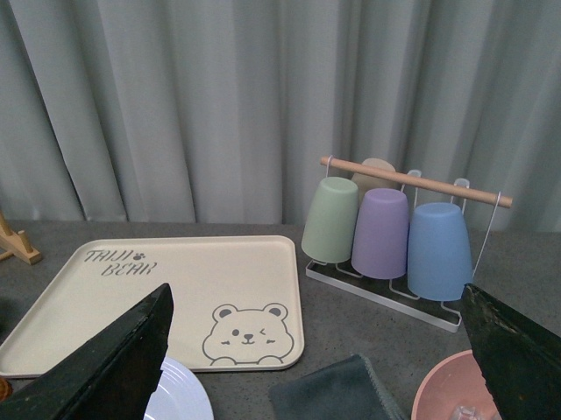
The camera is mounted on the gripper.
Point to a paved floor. Not in view
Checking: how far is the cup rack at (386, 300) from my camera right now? Around 19.8 inches
